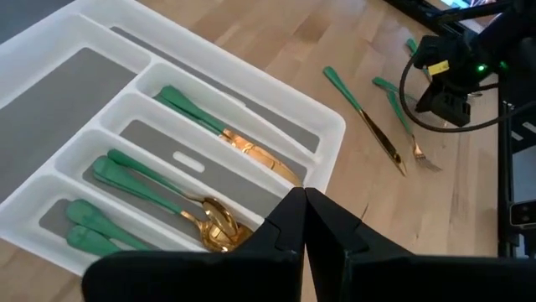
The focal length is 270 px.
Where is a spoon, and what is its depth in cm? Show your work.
Pixel: (216, 212)
Edges: (118, 150), (237, 227)
Size in the image = sqrt((237 - 118)^2 + (227 - 150)^2) = 142 px
Physical size ≈ 15.9 cm
Depth = focal length * physical size / size in the image = 270 * 15.9 / 142 = 30.2 cm
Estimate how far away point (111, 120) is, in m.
0.310
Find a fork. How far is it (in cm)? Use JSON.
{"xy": [423, 160], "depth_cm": 46.6}
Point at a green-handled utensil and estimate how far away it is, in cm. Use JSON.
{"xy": [86, 240], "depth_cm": 26.6}
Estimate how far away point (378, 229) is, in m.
0.383
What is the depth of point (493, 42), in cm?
37.0
